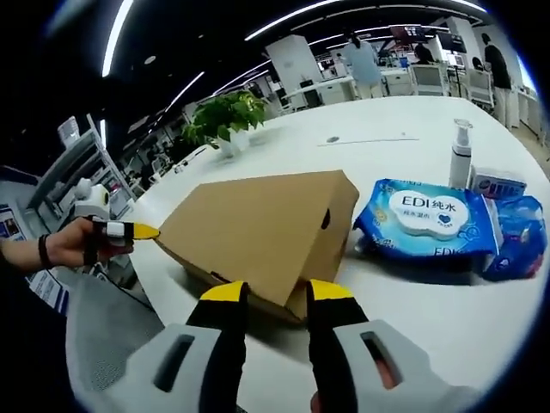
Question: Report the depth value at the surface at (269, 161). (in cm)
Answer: The depth is 55.0 centimeters.

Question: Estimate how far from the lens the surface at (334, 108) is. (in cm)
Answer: Close to 80.0 centimeters.

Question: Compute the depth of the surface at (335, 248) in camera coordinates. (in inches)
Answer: Maybe 5.8 inches.

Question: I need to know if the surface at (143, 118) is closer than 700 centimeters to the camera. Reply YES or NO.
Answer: YES.

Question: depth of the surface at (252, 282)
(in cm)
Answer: Roughly 11.9 centimeters from the viewpoint.

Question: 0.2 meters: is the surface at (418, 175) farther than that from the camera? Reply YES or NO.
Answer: YES.

